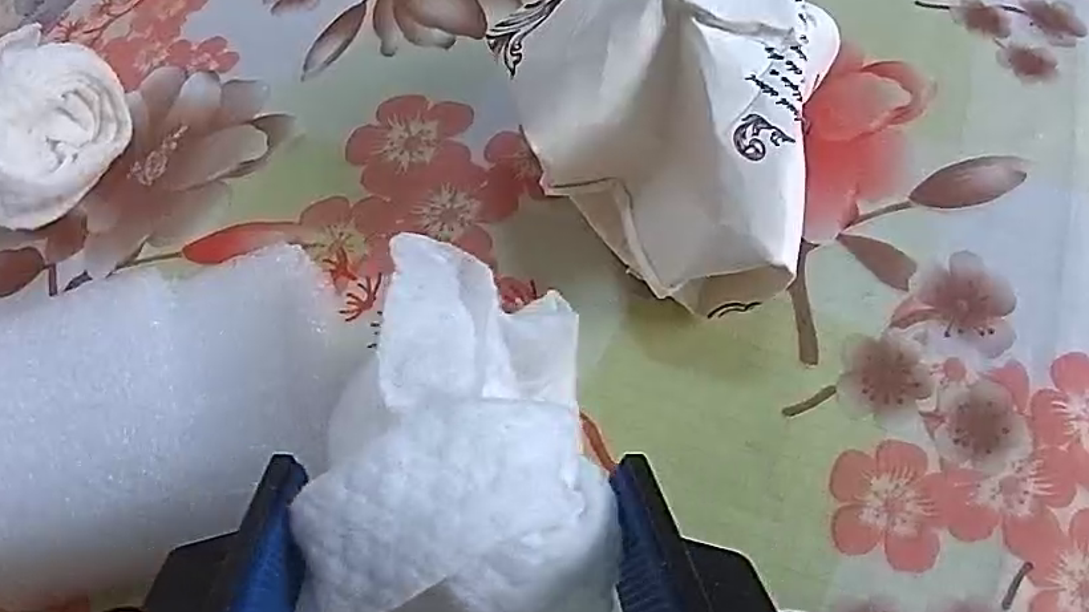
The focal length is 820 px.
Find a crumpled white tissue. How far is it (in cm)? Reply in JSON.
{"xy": [452, 465], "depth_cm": 10.0}
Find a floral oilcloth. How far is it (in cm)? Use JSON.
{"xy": [1048, 227], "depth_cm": 14.6}
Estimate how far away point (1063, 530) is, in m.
0.113
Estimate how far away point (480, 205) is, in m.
0.181
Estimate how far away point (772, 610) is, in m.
0.082
